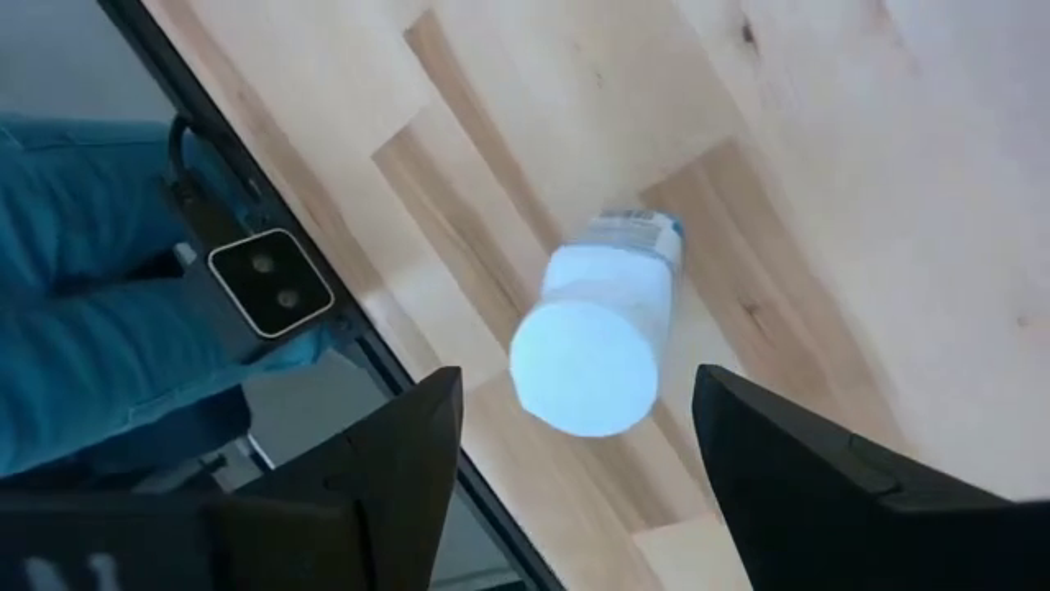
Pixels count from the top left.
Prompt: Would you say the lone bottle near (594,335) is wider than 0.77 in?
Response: Yes

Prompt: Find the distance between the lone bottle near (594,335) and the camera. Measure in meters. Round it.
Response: Approximately 0.13 m

